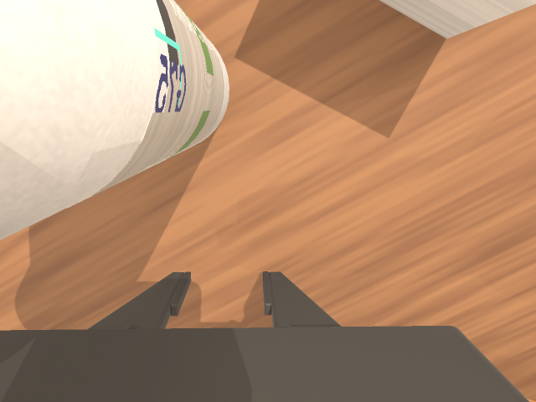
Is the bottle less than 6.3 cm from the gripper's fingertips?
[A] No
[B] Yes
[A] No
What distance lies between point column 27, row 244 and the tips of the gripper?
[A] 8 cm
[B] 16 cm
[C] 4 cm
[A] 8 cm
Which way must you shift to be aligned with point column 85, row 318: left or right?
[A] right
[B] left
[B] left
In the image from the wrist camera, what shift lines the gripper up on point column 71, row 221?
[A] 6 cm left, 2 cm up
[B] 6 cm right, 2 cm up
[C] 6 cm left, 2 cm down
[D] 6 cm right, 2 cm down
[A] 6 cm left, 2 cm up
